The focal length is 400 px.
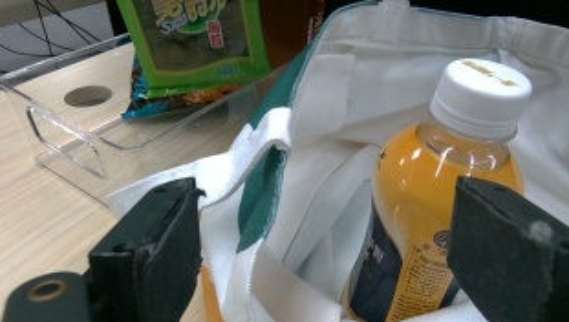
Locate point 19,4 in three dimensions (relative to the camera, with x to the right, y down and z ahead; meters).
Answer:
(-0.920, -0.542, 1.410)

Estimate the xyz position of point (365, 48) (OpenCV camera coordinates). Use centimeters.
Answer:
(5.9, -8.2, 29.1)

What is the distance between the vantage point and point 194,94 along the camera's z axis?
15.19 inches

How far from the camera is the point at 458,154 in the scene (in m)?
0.143

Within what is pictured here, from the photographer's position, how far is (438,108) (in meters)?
0.142

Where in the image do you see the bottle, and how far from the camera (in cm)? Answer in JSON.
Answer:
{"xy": [438, 182], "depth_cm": 14.5}

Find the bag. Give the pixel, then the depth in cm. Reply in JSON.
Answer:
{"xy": [547, 92], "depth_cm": 31.5}

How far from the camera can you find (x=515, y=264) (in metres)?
0.074

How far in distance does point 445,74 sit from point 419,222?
0.056m

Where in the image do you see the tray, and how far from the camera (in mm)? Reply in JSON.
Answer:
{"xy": [79, 110], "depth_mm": 420}

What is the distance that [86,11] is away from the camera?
163.8 centimetres

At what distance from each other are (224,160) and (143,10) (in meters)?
0.214

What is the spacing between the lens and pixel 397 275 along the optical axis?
6.92 inches

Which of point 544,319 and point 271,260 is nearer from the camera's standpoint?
point 544,319

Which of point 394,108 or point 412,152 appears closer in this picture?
point 412,152

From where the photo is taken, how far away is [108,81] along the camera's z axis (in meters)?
0.474

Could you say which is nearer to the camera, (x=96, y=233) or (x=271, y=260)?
(x=271, y=260)

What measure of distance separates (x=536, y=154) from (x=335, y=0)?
8.82 inches

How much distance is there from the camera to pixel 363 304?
0.206 meters

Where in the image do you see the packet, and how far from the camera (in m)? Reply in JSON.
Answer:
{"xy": [185, 17], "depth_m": 0.341}

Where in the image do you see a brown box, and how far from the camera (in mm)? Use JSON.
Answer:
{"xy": [295, 0], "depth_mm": 356}
